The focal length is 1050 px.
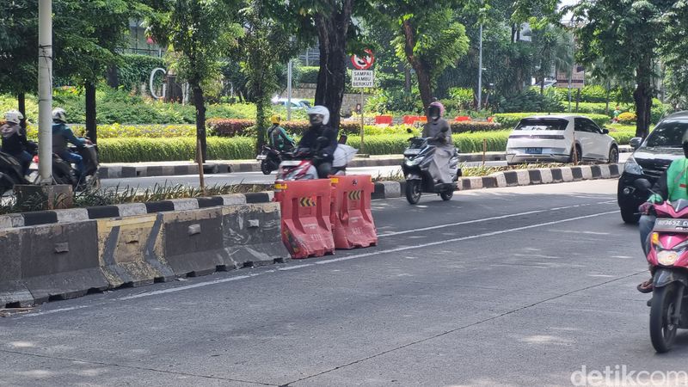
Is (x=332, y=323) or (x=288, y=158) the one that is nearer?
(x=332, y=323)

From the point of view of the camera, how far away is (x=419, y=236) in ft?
48.1

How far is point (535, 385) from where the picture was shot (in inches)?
252

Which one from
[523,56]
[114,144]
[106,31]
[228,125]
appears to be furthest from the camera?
[523,56]

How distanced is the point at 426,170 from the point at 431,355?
38.8 feet

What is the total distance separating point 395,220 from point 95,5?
223 inches

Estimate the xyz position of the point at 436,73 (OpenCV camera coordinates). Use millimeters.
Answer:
(3191, -4141, 36344)

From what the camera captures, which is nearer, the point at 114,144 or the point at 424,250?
the point at 424,250

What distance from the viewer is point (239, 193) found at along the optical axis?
13.6 metres

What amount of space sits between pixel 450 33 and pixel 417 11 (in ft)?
48.2

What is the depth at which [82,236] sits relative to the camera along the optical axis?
9812mm

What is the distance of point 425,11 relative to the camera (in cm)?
2167

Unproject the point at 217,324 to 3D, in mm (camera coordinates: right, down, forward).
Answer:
(-999, 1033, 8289)

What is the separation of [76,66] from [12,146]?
191 centimetres

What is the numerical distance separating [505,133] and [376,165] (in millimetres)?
13063

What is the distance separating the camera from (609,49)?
2942 centimetres

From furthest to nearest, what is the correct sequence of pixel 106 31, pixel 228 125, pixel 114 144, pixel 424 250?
pixel 228 125 → pixel 114 144 → pixel 106 31 → pixel 424 250

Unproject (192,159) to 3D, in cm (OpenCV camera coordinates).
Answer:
(-444, -99, 3080)

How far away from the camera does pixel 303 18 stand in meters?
21.5

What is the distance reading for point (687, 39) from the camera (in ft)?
96.4

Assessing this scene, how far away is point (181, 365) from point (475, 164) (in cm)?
2946

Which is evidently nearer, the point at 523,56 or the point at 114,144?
the point at 114,144

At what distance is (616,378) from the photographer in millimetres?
6602
